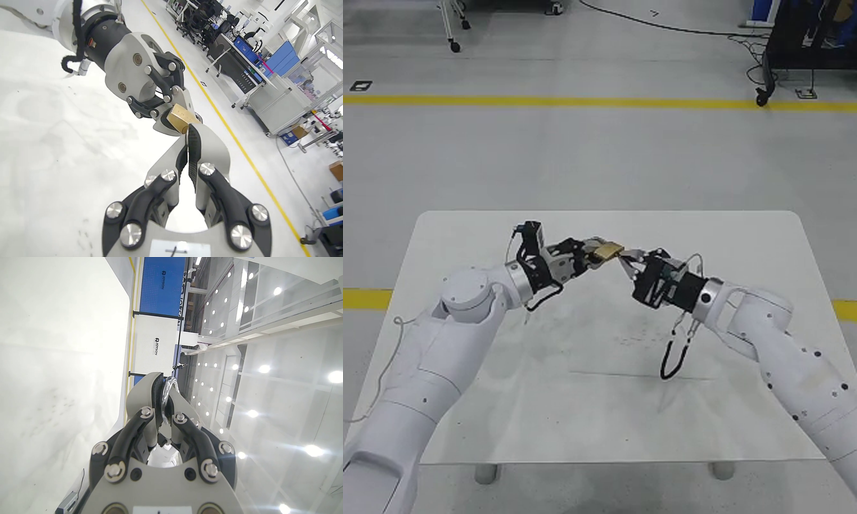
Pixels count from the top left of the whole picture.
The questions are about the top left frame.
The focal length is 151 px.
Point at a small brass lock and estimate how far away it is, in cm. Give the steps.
Location: (181, 117)
Edge pixels: (173, 127), (189, 111)
Size in pixels = sqrt((189 - 173)^2 + (127 - 111)^2) = 23 px
True size ≈ 2.5 cm
Distance from the camera = focal length * true size / size in pixels = 151 * 2.5 / 23 = 16.4 cm
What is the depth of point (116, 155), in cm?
31.3
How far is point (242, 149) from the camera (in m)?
2.036
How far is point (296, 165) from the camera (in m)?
2.681
